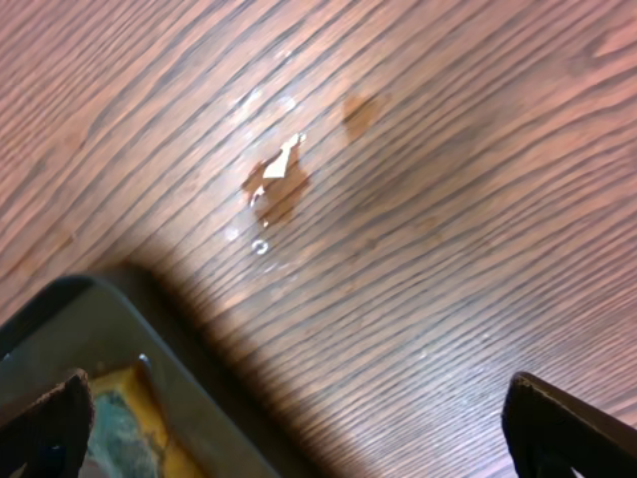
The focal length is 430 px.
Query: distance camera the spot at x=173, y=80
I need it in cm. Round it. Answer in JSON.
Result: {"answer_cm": 21}
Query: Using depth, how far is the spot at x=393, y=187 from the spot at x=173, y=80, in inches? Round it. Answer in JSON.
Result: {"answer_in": 5}
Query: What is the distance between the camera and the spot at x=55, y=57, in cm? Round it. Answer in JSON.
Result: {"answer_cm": 21}
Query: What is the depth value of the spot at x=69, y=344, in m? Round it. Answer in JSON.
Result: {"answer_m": 0.24}
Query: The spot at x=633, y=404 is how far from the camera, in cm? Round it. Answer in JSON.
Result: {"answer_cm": 23}
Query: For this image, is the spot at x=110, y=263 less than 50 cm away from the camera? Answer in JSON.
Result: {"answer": true}
